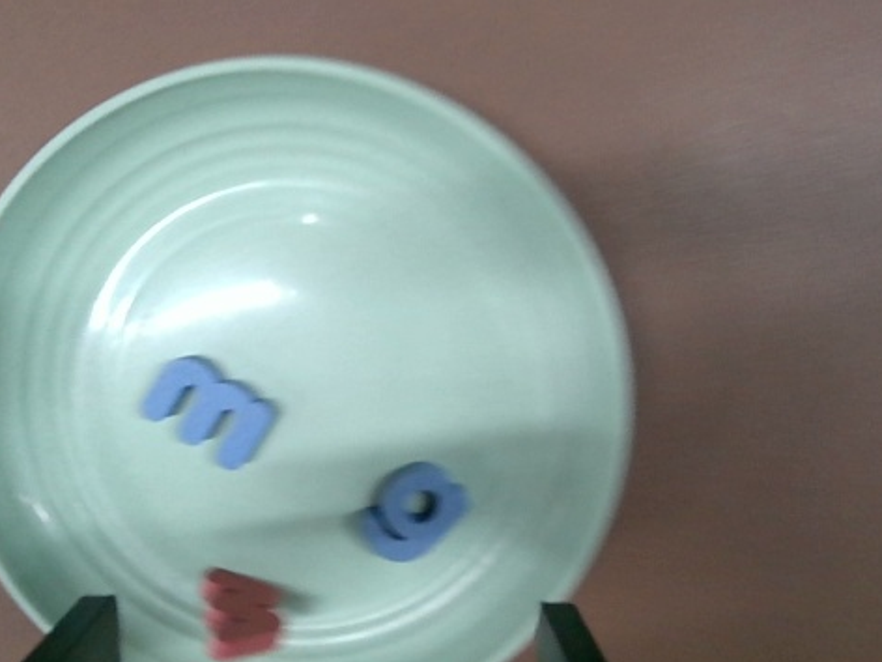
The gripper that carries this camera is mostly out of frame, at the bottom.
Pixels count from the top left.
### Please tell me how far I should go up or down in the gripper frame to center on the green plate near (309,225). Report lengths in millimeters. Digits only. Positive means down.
-100

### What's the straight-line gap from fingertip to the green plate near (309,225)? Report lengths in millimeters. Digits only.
120

